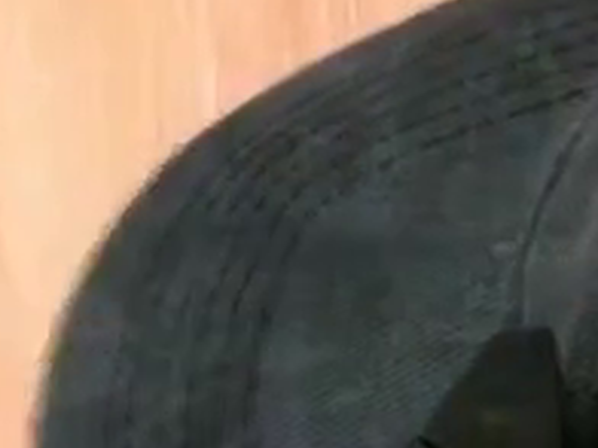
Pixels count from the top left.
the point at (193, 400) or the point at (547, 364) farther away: point at (193, 400)
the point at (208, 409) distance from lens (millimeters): 157
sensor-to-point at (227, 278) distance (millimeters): 160
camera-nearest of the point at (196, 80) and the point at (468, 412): point at (468, 412)
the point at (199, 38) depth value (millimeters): 227
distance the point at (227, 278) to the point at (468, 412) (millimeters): 84
